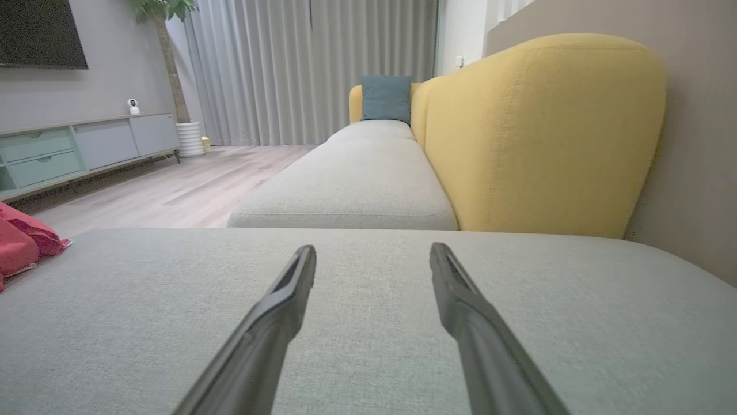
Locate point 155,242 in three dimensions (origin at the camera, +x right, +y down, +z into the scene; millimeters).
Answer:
(-342, 18, 449)

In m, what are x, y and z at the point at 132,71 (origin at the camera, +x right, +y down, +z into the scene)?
(-2.269, -1.535, 2.626)

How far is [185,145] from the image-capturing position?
3.048m

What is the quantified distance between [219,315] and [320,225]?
0.384 meters

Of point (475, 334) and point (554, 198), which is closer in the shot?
point (475, 334)

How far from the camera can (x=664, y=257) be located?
388 millimetres

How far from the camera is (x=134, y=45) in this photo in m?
2.633

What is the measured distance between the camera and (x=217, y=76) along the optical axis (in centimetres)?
349.1

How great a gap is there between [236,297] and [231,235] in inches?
7.79

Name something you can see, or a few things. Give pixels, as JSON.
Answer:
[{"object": "garment", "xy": [23, 241]}]

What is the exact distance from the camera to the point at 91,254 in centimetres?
41.5

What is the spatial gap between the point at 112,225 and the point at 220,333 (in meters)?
1.721

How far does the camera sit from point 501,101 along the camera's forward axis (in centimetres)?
50.1

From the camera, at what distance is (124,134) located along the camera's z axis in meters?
2.237

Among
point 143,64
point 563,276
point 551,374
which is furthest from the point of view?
point 143,64

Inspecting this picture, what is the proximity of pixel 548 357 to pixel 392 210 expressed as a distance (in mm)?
453

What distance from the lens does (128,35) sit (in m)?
2.565

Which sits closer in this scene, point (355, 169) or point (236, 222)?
point (236, 222)
